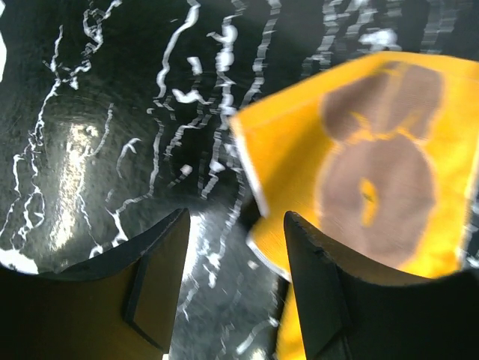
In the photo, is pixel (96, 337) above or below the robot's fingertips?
Below.

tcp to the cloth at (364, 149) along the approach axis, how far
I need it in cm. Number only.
8.4

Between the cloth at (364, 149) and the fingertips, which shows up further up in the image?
The cloth at (364, 149).

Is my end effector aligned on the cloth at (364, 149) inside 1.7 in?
Nope.

